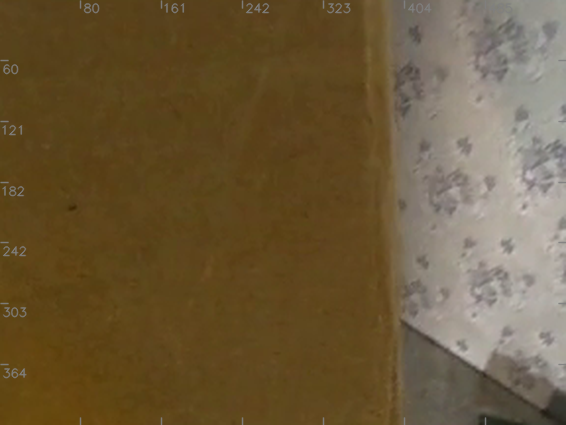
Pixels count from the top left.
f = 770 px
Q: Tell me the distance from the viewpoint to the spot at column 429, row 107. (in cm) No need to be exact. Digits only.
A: 54
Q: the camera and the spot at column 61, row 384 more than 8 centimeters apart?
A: yes
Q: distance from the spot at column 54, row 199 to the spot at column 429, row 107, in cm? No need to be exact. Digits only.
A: 47
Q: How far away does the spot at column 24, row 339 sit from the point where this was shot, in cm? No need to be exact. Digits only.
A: 10
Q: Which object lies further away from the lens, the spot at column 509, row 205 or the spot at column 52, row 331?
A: spot at column 509, row 205
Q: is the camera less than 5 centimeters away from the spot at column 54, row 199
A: no
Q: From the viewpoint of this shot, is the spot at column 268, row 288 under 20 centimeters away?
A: yes
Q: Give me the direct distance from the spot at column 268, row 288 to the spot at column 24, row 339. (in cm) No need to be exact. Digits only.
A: 3
